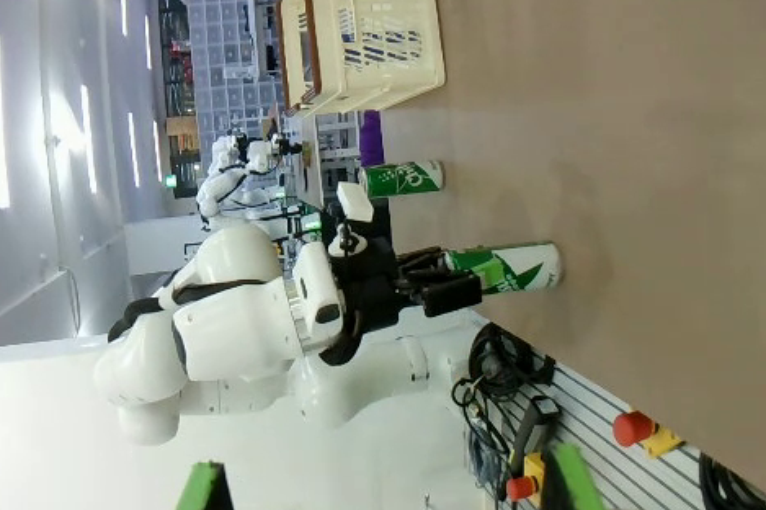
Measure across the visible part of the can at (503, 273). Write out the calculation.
Actual size ≈ 4.8 cm
Edge pixels: (502, 247), (505, 291)
Apparent size = √((505 − 502)² + (291 − 247)²) = 44 px
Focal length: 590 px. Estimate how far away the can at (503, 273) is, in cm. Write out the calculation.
Depth = focal length × actual size ÷ apparent size = 590 × 4.8 ÷ 44 = 64.4 cm
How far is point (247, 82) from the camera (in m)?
6.675
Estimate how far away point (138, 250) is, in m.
5.445
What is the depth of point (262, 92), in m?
6.726
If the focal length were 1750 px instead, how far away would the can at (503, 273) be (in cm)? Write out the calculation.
Depth = focal length × actual size ÷ apparent size = 1750 × 4.8 ÷ 44 = 190.9 cm
